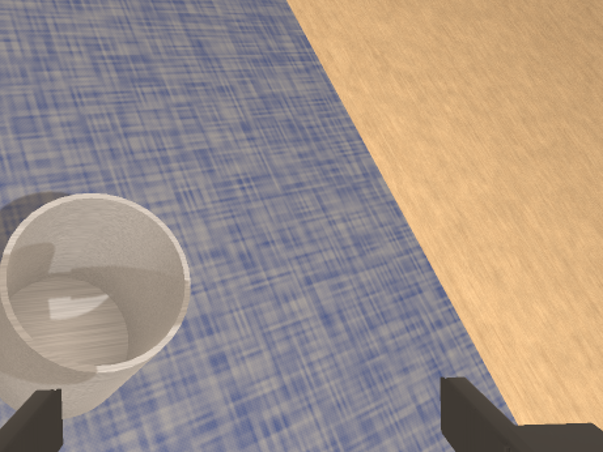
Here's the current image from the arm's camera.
Input: what is the distance from camera to the point at <572, 268> minus the distance to the mug near <71, 302>
I need it in m.
Output: about 1.613 m
Input: Give me the range from the camera to the point at <105, 417>. I need it in m.
Output: about 0.350 m
Input: Give the depth of the point at <584, 170> relative to the camera. I need it in m.
Output: about 2.326 m
